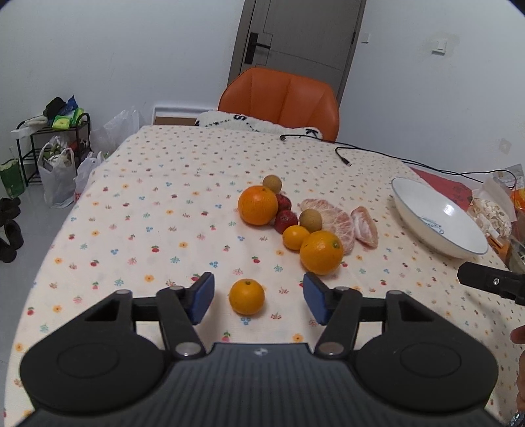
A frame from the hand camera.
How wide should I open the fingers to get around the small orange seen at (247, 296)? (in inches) From the image, the width of the small orange seen at (247, 296) is estimated at 1.0 inches.
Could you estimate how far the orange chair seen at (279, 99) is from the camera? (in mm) Along the camera's viewing axis, the orange chair seen at (279, 99) is 912 millimetres out.
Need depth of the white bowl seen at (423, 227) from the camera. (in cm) The white bowl seen at (423, 227) is at a depth of 26.5 centimetres.
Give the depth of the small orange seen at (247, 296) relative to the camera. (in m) The distance from the camera to the small orange seen at (247, 296) is 0.158 metres.
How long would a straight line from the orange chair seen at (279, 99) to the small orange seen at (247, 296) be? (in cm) The straight-line distance between the orange chair seen at (279, 99) and the small orange seen at (247, 296) is 93.3 centimetres.
